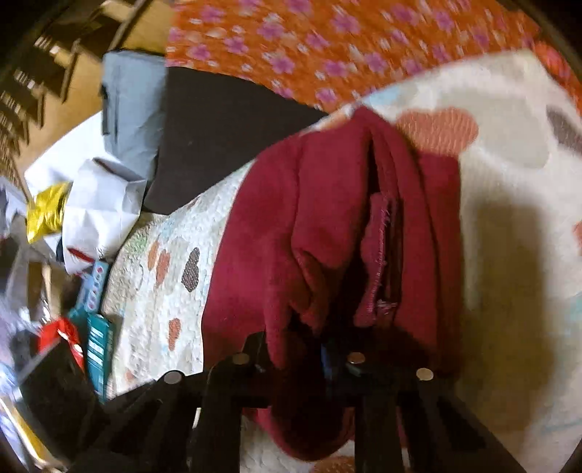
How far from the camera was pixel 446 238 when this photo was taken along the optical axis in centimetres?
12.1

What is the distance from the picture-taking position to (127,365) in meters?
0.390

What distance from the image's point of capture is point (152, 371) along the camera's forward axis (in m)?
0.308

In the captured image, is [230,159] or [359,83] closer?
[359,83]

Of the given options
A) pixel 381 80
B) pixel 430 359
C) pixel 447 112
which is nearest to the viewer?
pixel 430 359

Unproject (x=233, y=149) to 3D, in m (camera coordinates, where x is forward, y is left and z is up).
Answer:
(0.391, 0.115, 0.206)

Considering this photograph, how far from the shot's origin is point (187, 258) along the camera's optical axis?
352mm

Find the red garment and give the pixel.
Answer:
(327,226)

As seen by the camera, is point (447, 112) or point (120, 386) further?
point (120, 386)

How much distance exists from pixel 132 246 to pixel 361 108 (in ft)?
2.566

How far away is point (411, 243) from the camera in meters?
0.119

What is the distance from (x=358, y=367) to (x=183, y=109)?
17.81 inches

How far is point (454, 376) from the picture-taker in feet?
0.311

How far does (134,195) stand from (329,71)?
706mm

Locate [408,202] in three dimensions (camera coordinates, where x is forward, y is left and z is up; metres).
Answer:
(0.126, -0.074, 0.034)

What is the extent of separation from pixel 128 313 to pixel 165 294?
0.257 m

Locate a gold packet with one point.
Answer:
(47, 215)

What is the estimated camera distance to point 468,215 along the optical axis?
12.1 centimetres

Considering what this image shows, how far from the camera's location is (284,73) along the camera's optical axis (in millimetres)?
249
